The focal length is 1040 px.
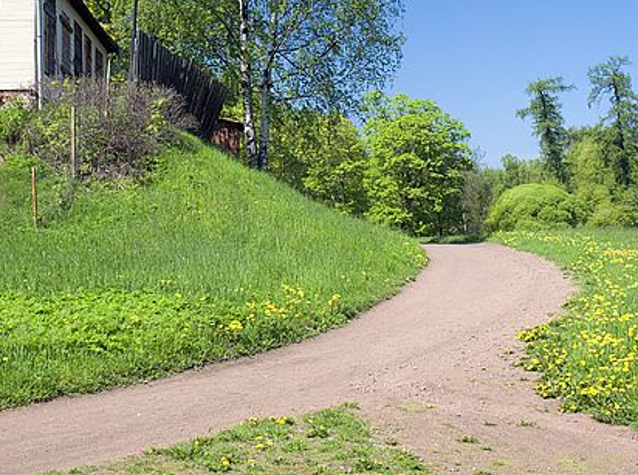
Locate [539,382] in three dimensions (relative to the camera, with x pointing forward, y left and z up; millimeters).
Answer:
(12045, -2490, -1628)

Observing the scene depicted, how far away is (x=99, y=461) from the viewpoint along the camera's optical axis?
8.73 meters

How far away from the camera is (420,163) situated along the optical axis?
153 ft

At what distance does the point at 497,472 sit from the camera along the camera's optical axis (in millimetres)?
8380

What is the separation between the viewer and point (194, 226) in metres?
20.4

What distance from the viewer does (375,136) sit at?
1883 inches

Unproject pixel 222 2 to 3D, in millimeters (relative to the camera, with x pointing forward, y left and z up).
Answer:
(31387, 2981, 7237)

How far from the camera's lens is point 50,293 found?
49.2 feet

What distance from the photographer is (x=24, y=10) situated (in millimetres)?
25569

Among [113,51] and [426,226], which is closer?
[113,51]

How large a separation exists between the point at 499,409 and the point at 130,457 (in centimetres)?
394

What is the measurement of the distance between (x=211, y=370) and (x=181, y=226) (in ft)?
25.3

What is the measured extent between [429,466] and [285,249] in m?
11.0

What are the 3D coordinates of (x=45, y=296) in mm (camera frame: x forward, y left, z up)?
(14806, 3885, -829)

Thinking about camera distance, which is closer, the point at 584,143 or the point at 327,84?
the point at 327,84

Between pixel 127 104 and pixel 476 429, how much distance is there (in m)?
15.5

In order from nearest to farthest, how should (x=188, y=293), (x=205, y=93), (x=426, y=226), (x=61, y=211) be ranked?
(x=188, y=293) → (x=61, y=211) → (x=205, y=93) → (x=426, y=226)

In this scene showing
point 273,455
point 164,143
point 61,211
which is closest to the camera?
point 273,455

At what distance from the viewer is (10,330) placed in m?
13.3

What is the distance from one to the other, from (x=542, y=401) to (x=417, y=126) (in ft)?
120

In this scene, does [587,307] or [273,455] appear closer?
[273,455]

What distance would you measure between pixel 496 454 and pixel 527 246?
1968 centimetres

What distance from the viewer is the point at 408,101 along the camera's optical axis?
4812cm
